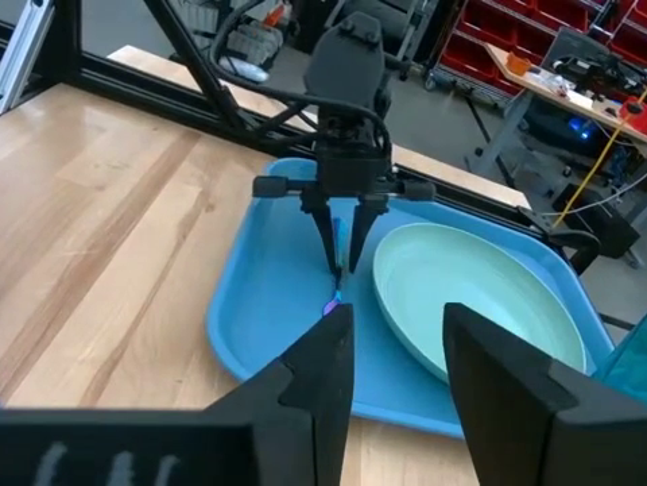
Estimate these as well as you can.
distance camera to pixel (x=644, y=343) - 34.9 centimeters
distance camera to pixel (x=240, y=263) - 39.3 centimeters
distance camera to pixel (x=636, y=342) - 35.9 centimeters
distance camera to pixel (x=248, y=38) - 260.2 centimeters
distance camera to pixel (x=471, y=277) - 51.4 centimeters
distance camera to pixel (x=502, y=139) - 263.6 centimeters
